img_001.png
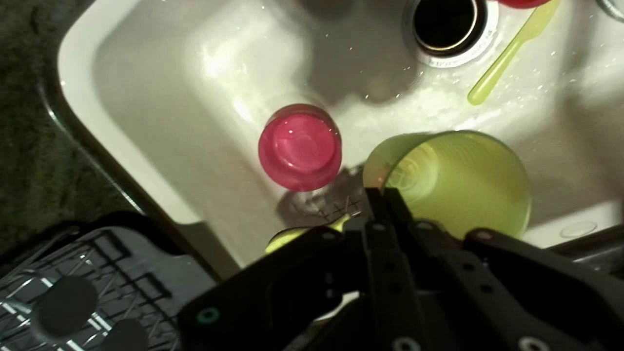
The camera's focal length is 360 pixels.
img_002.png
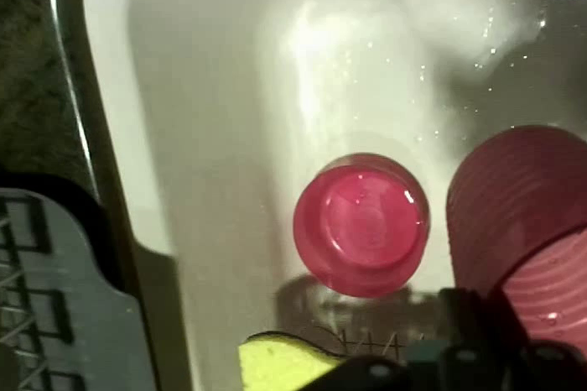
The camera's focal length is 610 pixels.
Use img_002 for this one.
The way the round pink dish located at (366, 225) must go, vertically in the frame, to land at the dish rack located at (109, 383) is down.
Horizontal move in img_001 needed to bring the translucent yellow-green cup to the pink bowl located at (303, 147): left.
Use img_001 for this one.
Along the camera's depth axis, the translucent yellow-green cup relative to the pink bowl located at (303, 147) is closer.
